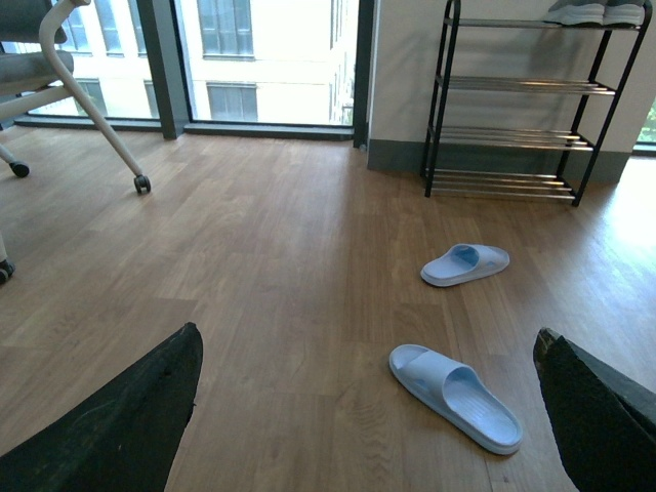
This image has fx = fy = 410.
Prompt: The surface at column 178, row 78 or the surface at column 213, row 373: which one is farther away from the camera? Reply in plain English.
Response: Out of the surface at column 178, row 78 and the surface at column 213, row 373, the one further from the camera is the surface at column 178, row 78.

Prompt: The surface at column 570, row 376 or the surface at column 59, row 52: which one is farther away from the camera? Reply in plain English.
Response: Out of the surface at column 570, row 376 and the surface at column 59, row 52, the one further from the camera is the surface at column 59, row 52.

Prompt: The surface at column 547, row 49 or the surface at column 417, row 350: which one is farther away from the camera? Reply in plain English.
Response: Out of the surface at column 547, row 49 and the surface at column 417, row 350, the one further from the camera is the surface at column 547, row 49.

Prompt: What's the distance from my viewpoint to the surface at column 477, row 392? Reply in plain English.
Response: The distance between the lens and the surface at column 477, row 392 is 0.653 metres.

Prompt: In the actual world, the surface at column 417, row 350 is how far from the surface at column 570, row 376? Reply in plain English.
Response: The vector from the surface at column 417, row 350 to the surface at column 570, row 376 has a length of 0.672 metres.

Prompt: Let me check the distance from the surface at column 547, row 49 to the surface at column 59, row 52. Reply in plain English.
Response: The real-world distance between the surface at column 547, row 49 and the surface at column 59, row 52 is approximately 1.390 metres.

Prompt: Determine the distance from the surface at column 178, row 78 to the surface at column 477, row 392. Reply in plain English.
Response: The actual distance between the surface at column 178, row 78 and the surface at column 477, row 392 is close to 1.735 metres.

